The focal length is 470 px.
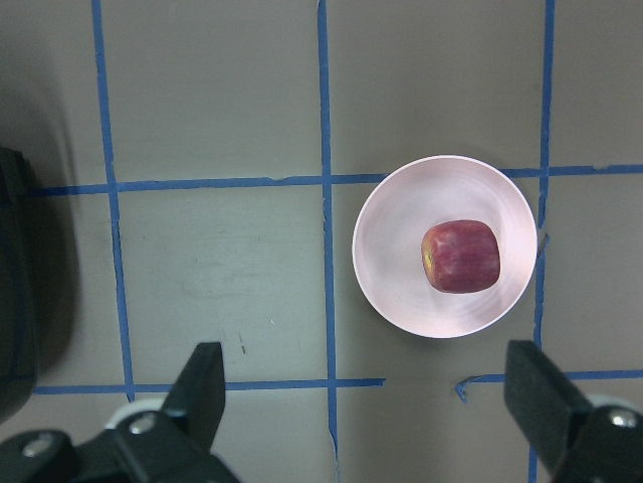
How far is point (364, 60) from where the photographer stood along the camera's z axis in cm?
49.8

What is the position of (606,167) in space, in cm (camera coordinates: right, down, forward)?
(30.2, -7.9, 51.3)

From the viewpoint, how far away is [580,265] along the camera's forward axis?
20.77 inches

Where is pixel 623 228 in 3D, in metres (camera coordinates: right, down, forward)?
(0.327, -0.012, 0.522)

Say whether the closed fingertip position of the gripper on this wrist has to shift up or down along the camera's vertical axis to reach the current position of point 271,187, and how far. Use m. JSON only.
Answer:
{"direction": "up", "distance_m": 0.096}

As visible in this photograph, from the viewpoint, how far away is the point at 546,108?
19.85 inches

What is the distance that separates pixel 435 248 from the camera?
1.501 feet

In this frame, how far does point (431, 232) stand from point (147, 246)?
1.022 feet

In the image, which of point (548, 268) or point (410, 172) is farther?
point (548, 268)

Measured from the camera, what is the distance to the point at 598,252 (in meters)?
0.526

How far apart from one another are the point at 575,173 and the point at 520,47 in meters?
0.147

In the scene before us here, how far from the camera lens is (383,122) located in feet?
1.663

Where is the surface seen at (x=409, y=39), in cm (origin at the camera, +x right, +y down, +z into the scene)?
(8.4, -21.0, 49.5)

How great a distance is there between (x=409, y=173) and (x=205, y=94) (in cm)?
23.4

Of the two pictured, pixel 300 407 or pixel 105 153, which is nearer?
pixel 105 153

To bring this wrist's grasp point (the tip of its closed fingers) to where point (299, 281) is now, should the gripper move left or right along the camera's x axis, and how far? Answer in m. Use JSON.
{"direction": "left", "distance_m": 0.045}

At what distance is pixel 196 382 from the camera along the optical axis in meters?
0.118

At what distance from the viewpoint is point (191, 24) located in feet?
1.620

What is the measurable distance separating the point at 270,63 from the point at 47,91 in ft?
0.794

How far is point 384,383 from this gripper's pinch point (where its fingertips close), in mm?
412

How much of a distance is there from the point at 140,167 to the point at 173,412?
456 mm

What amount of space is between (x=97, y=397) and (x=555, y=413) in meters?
0.566

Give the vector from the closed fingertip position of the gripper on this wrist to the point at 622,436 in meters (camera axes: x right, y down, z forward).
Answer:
(0.048, 0.001, -0.065)

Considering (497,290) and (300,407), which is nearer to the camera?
(497,290)

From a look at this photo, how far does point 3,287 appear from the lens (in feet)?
1.499
